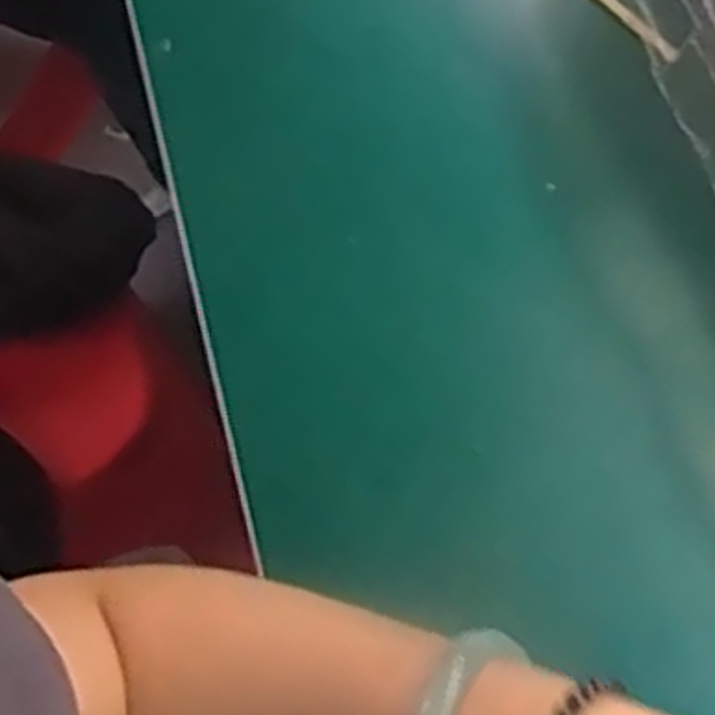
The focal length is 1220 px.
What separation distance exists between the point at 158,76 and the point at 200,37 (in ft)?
0.11

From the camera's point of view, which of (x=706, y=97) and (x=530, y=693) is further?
(x=706, y=97)

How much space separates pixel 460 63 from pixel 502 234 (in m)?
0.11

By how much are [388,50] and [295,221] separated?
0.12m

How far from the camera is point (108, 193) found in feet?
2.67

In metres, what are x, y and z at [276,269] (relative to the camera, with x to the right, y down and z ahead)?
(-0.035, -0.039, 0.528)

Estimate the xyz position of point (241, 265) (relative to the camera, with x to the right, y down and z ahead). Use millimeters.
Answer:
(-50, -40, 527)

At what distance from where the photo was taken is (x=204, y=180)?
1.778 ft

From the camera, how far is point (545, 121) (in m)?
0.59

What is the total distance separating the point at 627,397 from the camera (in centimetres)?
51.1

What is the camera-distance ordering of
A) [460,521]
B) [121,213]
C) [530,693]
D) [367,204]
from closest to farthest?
[530,693], [460,521], [367,204], [121,213]

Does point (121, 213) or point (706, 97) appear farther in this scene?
point (121, 213)

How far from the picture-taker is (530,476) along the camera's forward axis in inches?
19.69

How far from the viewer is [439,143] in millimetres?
574

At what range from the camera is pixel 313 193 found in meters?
0.55

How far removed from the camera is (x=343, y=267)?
532 mm

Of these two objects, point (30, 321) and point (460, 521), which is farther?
point (30, 321)

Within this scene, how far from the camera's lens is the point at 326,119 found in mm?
567

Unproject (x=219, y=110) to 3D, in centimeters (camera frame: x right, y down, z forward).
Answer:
(-6.5, -11.6, 56.1)

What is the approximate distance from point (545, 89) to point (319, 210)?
5.72 inches

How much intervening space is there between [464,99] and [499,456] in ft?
0.62

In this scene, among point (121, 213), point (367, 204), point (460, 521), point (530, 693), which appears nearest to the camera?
point (530, 693)

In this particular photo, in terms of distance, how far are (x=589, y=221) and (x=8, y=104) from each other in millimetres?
862
